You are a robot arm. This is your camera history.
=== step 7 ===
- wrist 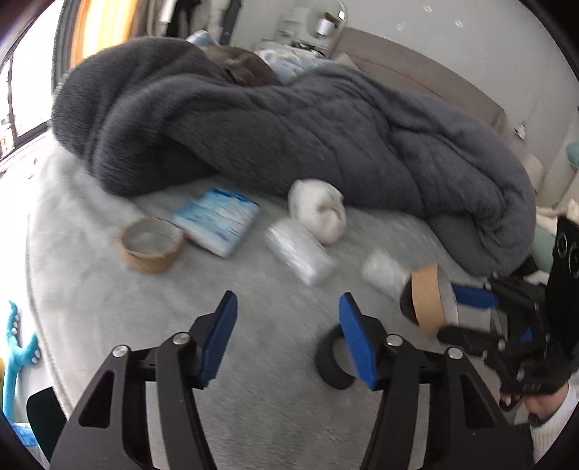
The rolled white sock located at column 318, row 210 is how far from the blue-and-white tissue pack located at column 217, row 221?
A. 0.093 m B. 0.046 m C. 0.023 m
A
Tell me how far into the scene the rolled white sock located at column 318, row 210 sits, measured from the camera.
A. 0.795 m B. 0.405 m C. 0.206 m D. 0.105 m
C
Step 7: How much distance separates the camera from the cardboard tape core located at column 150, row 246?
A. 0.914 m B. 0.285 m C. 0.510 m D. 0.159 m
D
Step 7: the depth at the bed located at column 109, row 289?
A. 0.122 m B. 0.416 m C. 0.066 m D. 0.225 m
A
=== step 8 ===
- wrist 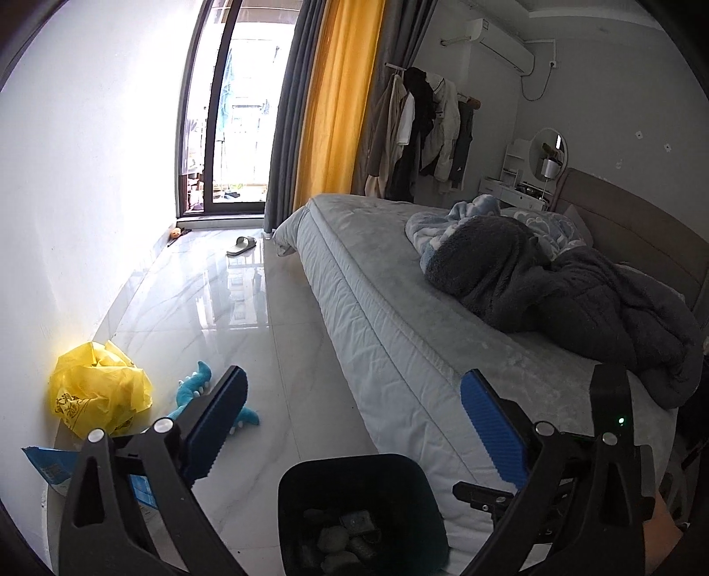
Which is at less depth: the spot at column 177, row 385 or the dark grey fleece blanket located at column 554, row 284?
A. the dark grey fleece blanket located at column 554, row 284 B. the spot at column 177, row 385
A
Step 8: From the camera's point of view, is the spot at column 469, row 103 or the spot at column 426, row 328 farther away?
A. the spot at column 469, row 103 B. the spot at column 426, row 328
A
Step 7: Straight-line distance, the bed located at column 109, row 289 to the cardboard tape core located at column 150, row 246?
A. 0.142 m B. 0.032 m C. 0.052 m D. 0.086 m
C
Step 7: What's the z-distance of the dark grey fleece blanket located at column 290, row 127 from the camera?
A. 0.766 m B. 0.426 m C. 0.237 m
C
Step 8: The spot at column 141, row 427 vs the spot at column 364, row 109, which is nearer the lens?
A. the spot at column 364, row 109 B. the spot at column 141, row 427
B
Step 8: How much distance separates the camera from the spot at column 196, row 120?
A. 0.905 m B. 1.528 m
B
